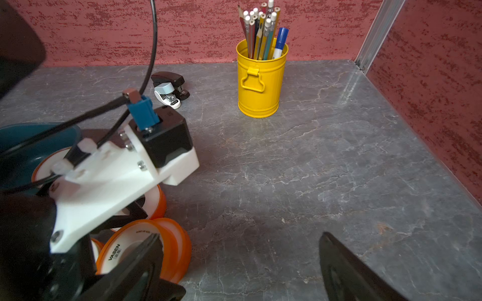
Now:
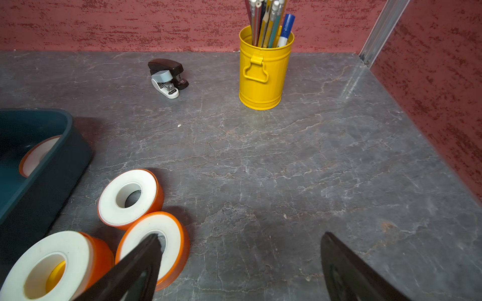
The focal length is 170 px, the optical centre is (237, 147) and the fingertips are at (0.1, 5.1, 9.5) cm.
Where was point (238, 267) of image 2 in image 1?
[238, 270]
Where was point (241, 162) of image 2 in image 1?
[240, 169]
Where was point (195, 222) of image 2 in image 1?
[196, 227]
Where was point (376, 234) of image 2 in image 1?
[373, 237]
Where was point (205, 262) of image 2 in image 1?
[206, 266]
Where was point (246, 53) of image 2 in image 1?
[243, 65]
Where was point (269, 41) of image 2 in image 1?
[264, 54]
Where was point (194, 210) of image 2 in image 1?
[196, 216]
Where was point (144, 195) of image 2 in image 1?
[148, 202]
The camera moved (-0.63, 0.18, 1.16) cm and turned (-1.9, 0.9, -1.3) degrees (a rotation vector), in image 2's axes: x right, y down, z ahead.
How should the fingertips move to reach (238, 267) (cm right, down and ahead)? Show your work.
Match in image 1: (238, 270)
Lens distortion: small
With the camera's turn undone = (238, 270) rotated by (1.9, -0.9, 1.3) degrees = (233, 262)
Shift in x = 233 - 238 = -5 px, too small to triangulate
Depth by eye ≈ 19.2 cm
Right of the camera ≈ 0.1 cm
Down from the camera ≈ 12.7 cm
From the fingertips = (right, down, depth) - fingertips = (0.1, 12.7, 19.2) - (0.1, 5.1, 9.5) = (0.0, 7.6, 9.7) cm
Between the fingers? no
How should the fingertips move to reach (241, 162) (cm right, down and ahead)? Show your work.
Match in image 1: (240, 169)
Lens distortion: small
With the camera's turn undone = (240, 169) rotated by (1.9, -0.9, 1.3) degrees = (237, 163)
Shift in x = 237 - 241 = -4 px, too small to triangulate
Depth by eye ≈ 27.4 cm
Right of the camera = (x - centre x) · depth / focal length = (241 - 237) · 27.4 / 170 = 0.6 cm
Down from the camera = (y - centre y) · depth / focal length = (162 - 147) · 27.4 / 170 = 2.4 cm
From the fingertips = (right, down, depth) - fingertips = (0.6, 2.4, 27.4) - (0.1, 5.1, 9.5) = (0.5, -2.7, 17.9) cm
Between the fingers? no
